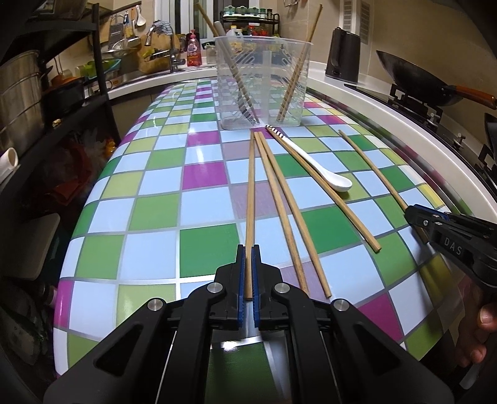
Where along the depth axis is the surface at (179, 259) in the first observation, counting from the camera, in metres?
About 0.133 m.

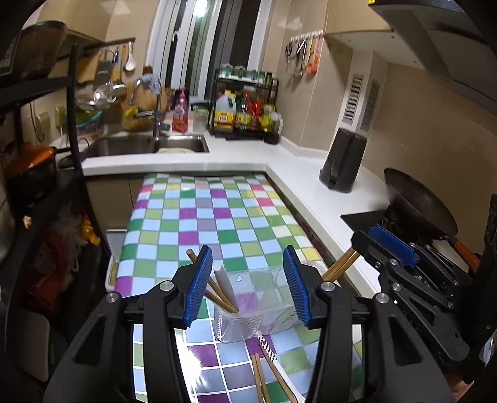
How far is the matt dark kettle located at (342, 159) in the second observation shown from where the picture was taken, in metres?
About 0.646 m.

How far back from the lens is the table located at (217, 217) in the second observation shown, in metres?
About 0.540 m.

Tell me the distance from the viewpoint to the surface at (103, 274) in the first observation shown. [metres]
About 0.113 m.

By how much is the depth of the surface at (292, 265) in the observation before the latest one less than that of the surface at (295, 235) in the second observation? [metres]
0.392 m.

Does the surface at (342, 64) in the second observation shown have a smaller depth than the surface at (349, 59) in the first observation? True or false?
False.

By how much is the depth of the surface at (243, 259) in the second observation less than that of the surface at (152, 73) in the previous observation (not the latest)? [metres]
0.541 m.

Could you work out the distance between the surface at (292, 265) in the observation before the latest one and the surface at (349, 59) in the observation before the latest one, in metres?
About 0.857 m.

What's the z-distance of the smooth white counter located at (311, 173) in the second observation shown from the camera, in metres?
About 0.824 m.

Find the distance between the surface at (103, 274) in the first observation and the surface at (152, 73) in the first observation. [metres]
About 1.399 m.

